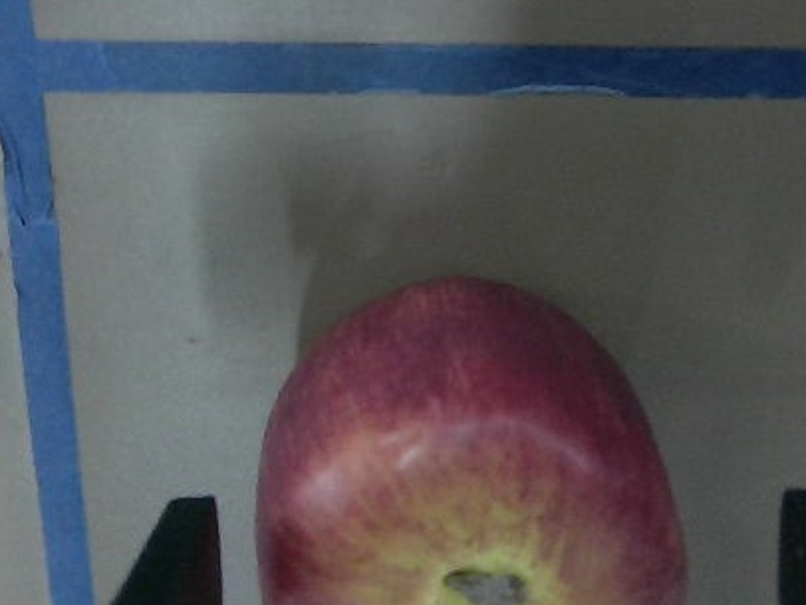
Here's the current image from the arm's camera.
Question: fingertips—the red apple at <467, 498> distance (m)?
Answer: 0.029 meters

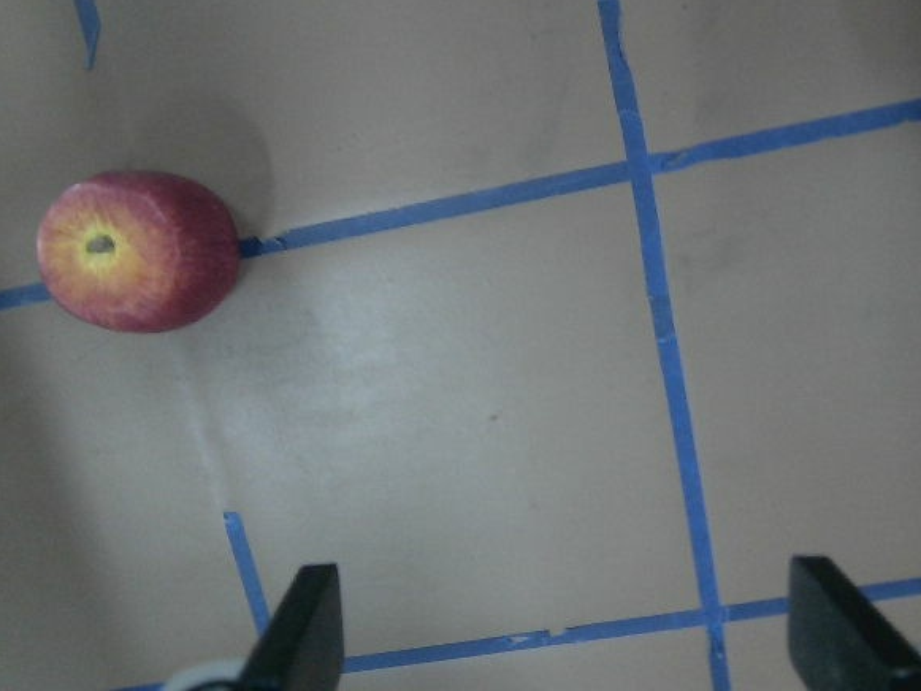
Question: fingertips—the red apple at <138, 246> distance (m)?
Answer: 0.240 meters

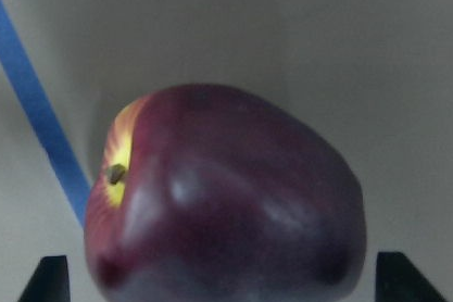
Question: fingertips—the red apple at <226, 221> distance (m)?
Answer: 0.037 meters

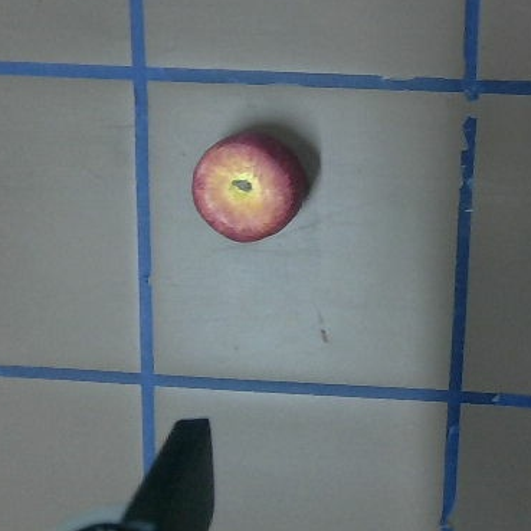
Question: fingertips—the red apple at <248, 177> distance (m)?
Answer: 0.292 meters

